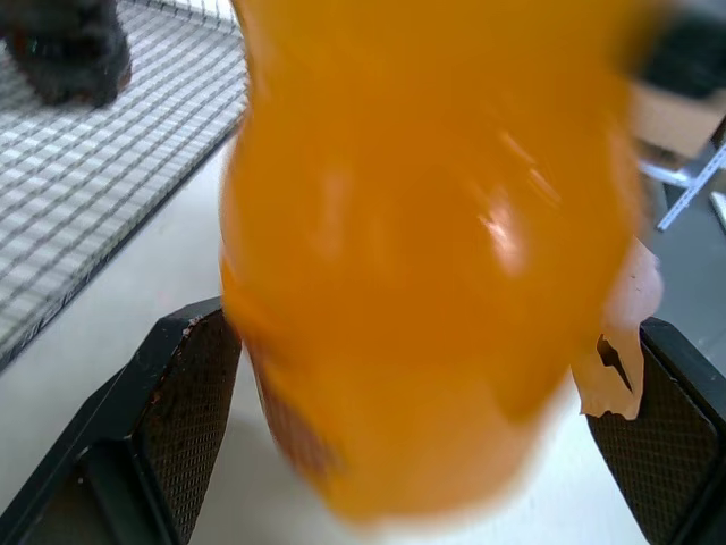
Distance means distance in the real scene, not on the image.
Find the distance between pixel (106,126) and pixel (590,407). Tell me briefly.
They're about 10.8 in apart.
Find the distance between pixel (18,157) and pixel (653,353). Tell me briefly.
They're about 10.9 in apart.
Find the distance between pixel (658,510) and pixel (722,68). Tell me briefly.
They're about 3.0 in apart.
Compare the depth of pixel (722,68) and pixel (18,157); which is closer to the camera? Tell me briefly.
Closer: pixel (722,68)
Given pixel (36,483) and pixel (106,126), return the one closer to the camera. Tell me briefly.
Pixel (36,483), by the look of it.
What's the range from the camera to pixel (590,407)? Tell me briefly.
Roughly 3.3 in.
So how far away from us is pixel (653,353) in this picture? Tell me briefly.
2.8 in or so.
